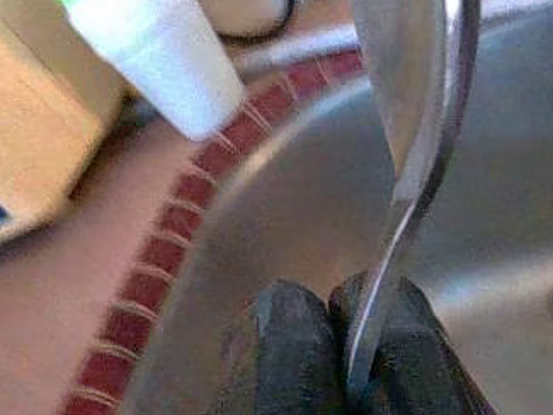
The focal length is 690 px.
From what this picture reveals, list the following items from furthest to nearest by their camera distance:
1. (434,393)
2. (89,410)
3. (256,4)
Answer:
(256,4) > (89,410) > (434,393)

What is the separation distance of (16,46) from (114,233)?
9.6cm

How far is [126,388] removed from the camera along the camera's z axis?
0.24 metres

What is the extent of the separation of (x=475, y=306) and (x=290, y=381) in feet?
0.92

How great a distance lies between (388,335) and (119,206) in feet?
0.86

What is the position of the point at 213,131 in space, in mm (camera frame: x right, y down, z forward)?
(-30, -35, 320)

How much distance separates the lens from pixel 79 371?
0.24m

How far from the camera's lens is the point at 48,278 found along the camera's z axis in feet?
1.01

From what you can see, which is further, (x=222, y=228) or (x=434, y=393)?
(x=222, y=228)

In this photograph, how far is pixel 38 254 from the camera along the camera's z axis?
1.091 feet

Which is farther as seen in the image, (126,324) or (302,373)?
(126,324)

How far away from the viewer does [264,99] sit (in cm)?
32.0

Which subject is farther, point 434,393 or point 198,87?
point 198,87

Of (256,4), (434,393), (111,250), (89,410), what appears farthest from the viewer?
(256,4)

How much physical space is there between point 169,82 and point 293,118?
57 mm

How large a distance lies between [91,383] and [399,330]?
0.617 ft

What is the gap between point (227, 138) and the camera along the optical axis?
31.8 cm

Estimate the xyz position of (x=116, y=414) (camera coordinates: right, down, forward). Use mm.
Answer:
(-56, 72, 233)

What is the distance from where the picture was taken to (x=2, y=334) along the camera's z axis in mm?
294

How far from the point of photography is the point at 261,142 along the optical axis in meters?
0.31

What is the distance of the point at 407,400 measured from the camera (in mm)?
65

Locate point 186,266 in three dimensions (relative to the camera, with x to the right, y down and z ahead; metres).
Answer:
(-0.038, 0.024, 0.282)

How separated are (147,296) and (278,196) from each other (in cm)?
7.7
